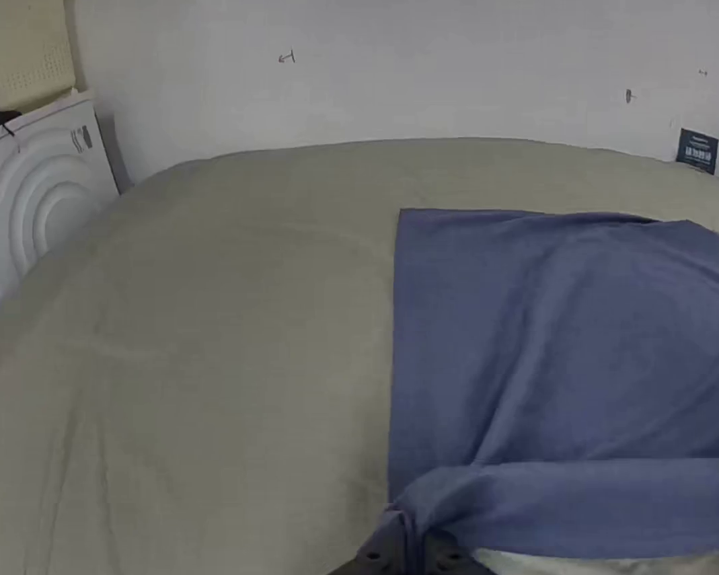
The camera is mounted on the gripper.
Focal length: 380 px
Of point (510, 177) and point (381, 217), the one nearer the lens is point (381, 217).
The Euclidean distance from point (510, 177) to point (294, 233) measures 15.2 inches.
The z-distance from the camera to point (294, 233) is 19.1 inches.
